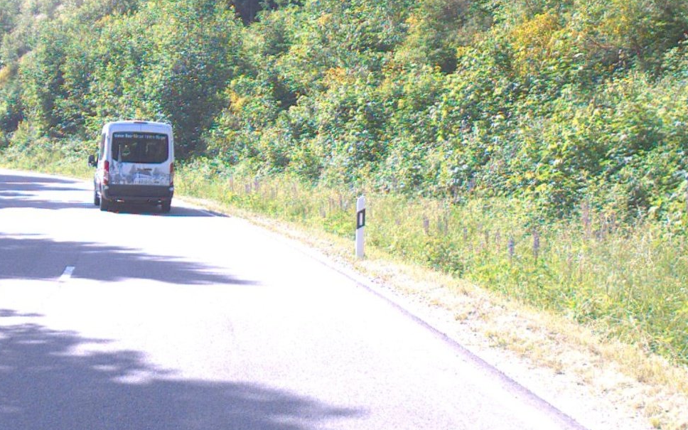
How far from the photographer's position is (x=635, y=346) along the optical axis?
415 inches

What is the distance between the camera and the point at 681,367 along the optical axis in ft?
32.5

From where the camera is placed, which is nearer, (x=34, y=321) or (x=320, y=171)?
(x=34, y=321)

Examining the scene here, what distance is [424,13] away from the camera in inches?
1506

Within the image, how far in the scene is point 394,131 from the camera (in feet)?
118

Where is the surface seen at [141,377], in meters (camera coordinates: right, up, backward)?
(-1.47, -1.12, -8.29)

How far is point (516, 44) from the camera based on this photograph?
3205cm

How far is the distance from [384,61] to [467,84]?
1110cm

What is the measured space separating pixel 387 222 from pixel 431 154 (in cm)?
642

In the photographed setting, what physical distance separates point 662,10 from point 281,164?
19.7 metres

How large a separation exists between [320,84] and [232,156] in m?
6.73

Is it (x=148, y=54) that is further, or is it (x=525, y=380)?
(x=148, y=54)

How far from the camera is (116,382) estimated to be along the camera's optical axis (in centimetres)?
805

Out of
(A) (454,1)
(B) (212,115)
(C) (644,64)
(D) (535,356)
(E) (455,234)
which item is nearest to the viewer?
(D) (535,356)

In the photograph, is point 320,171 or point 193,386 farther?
point 320,171

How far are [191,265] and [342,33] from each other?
89.9 ft

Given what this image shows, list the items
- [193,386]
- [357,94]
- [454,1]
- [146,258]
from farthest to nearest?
[357,94], [454,1], [146,258], [193,386]

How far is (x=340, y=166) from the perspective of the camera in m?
36.3

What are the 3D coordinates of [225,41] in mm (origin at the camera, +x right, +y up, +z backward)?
(-6337, 8849, -60910)

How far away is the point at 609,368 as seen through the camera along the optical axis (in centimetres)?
870

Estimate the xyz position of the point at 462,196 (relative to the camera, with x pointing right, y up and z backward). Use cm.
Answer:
(258, 40, -2544)

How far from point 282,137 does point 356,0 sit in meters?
6.33

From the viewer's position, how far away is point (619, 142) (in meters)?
21.4
